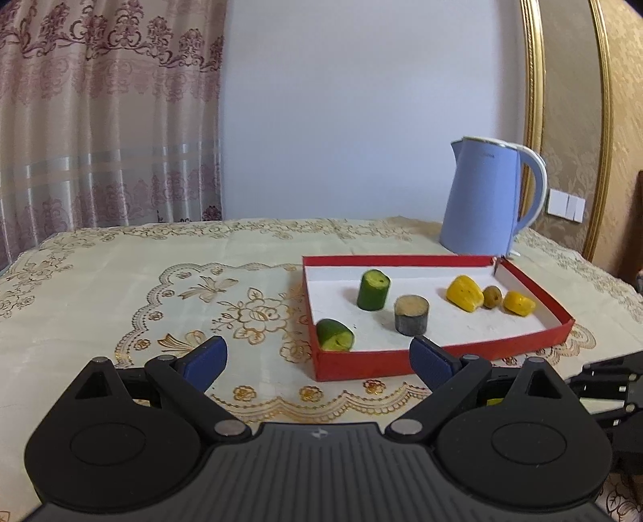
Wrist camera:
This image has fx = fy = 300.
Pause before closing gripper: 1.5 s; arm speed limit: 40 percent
1. Seen from the camera, which is farther off, pixel (246,450) or pixel (349,398)?
pixel (349,398)
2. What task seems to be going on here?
The gripper seems to be getting ready to pick up or sort the small pieces around the tray.
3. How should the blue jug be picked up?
Grip it by its handle and keep it upright in case there is liquid inside.
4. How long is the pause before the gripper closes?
1.5 s
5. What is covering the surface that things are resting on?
A cream cloth with a floral pattern
6. which one closer to camera, the blue kettle at (488,201) or the red tray at (361,363)?
red tray
7. How far is the red tray at (361,363) located from pixel (546,376)? I need it in cm.
17.4
